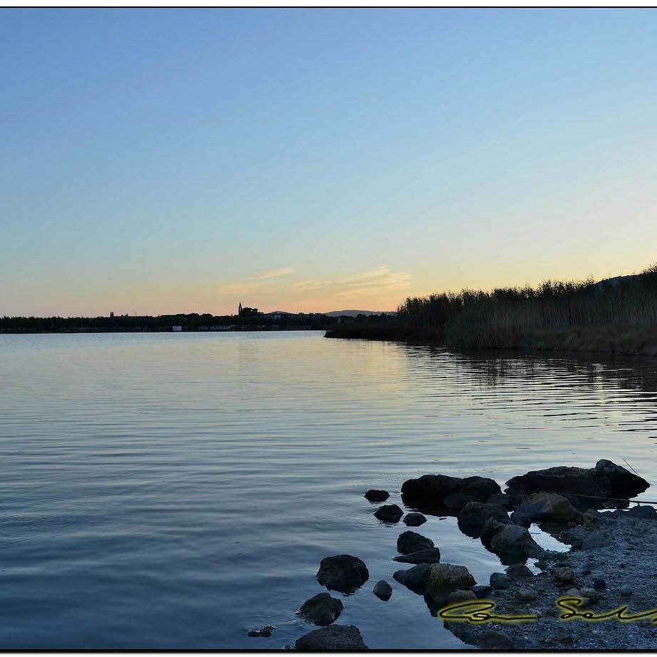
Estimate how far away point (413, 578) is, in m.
7.445
